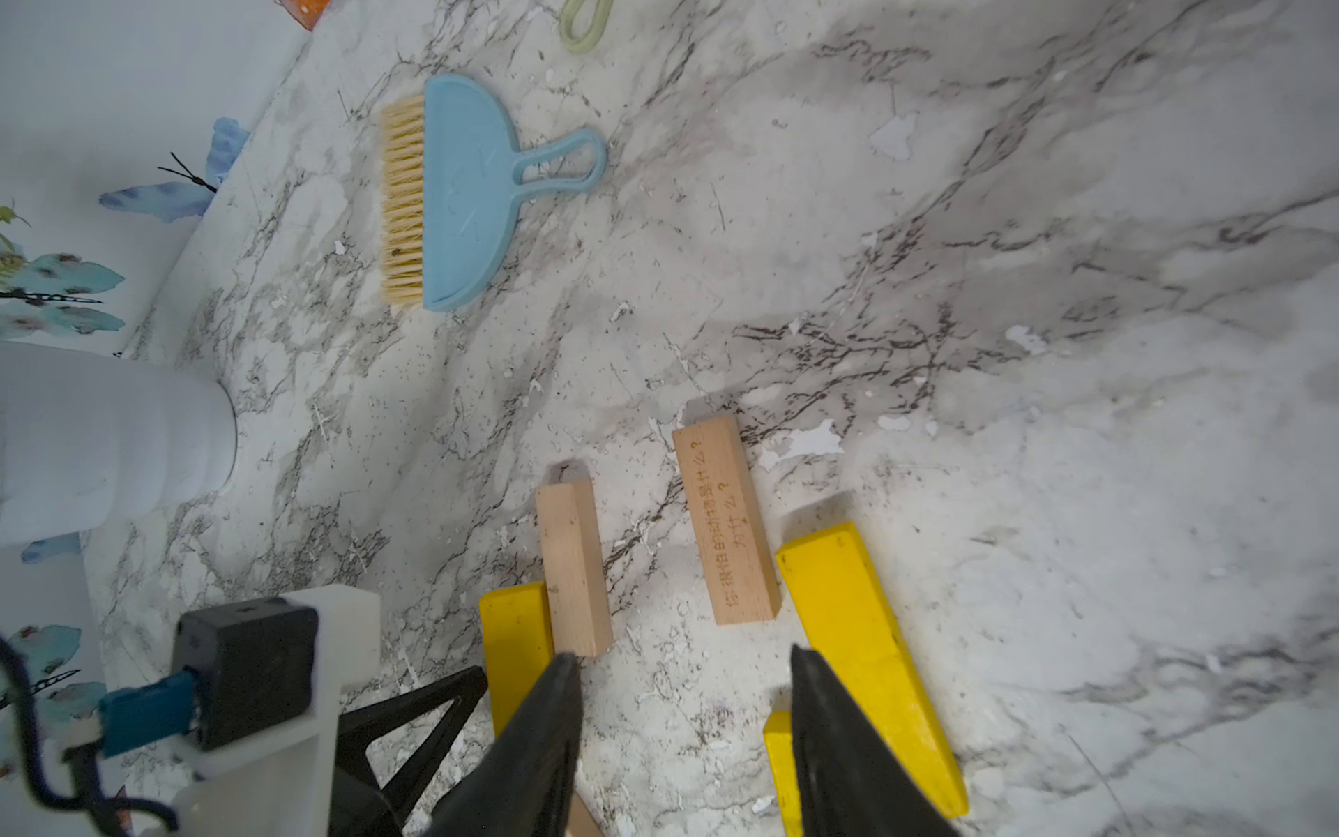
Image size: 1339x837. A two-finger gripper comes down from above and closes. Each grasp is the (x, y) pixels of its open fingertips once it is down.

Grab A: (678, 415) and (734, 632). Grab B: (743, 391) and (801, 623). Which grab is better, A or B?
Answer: A

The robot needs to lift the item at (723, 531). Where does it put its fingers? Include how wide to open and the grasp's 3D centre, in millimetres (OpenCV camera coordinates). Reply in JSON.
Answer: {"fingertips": [[679, 525], [785, 504]], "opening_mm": 48, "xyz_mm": [24, 39, 197]}

